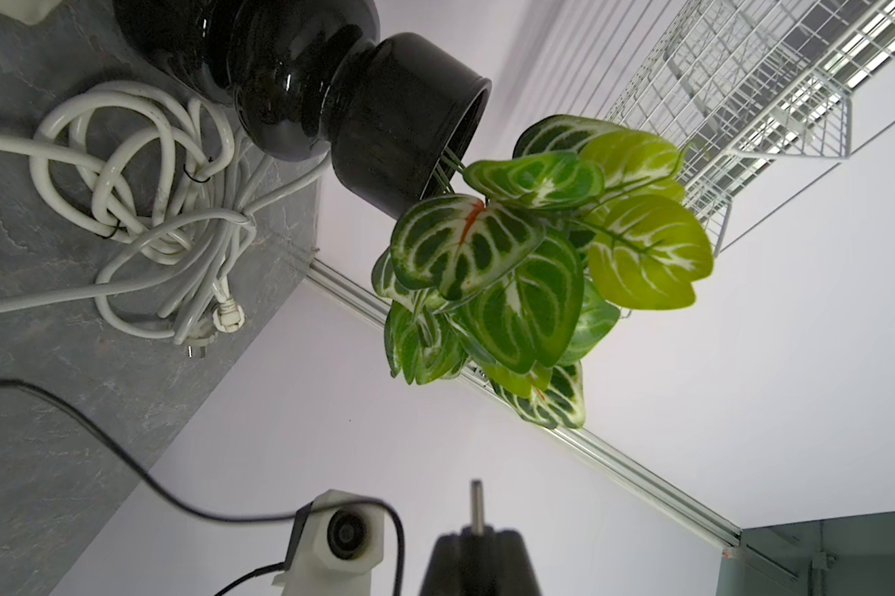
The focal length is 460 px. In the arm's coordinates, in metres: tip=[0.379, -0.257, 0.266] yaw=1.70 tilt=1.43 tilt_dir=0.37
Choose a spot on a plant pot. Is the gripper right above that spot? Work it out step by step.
Plant pot: at (300, 63)
Spot straight below the gripper: left of the picture
Gap right in the picture ≈ 0.072 m
Gap up in the picture ≈ -0.157 m
Picture right, in the arm's axes = (cos(yaw), sin(yaw)) = (cos(1.70), sin(1.70)) = (-0.129, 0.992)
Picture up, in the arm's axes = (-sin(yaw), cos(yaw)) = (-0.992, -0.129)
Move = gap right * picture right + gap up * picture up = 0.072 * (-0.129, 0.992) + (-0.157) * (-0.992, -0.129) = (0.146, 0.092) m
Target = tip + move = (0.379, -0.257) + (0.146, 0.092) = (0.525, -0.165) m
Distance to move = sqrt(0.146^2 + 0.092^2) = 0.173 m
Lined up (within 0.02 m)? 0.173 >= 0.02, so no
